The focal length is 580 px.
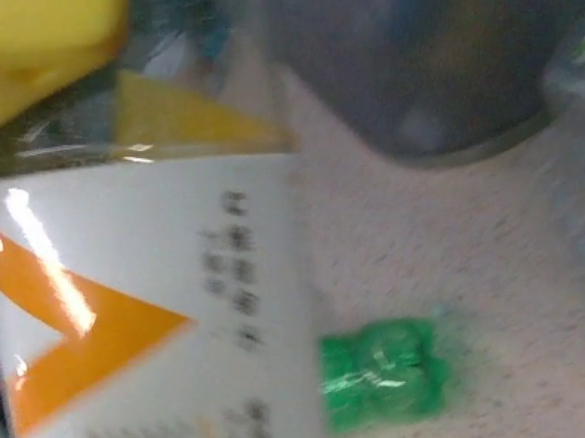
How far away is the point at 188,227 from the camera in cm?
9.8

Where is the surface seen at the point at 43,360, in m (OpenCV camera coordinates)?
(-0.043, 0.024, 0.098)

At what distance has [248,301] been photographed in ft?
0.333

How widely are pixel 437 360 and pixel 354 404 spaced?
0.175 ft

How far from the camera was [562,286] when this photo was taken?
0.326 m

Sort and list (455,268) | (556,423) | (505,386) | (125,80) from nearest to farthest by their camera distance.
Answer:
(125,80) → (556,423) → (505,386) → (455,268)

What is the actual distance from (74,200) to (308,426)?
0.058 metres

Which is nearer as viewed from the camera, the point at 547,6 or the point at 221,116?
the point at 221,116

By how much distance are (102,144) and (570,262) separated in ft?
1.002

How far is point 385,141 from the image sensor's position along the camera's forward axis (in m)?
0.408

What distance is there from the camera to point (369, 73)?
1.077ft

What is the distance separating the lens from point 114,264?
9.5 centimetres

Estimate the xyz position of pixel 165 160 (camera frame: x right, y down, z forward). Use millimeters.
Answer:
(-21, -10, 98)

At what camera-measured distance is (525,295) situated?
337 mm

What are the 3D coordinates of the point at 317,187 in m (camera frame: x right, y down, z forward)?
(0.022, -0.026, 0.497)

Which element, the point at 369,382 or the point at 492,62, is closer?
the point at 369,382

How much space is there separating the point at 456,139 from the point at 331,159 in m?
0.143

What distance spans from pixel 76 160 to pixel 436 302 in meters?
0.309

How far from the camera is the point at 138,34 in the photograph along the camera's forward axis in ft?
0.325

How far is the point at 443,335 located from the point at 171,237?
291 mm

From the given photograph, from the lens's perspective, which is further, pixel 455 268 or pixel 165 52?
pixel 455 268

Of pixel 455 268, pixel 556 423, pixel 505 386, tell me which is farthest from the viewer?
pixel 455 268

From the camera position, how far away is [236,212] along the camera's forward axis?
102 millimetres
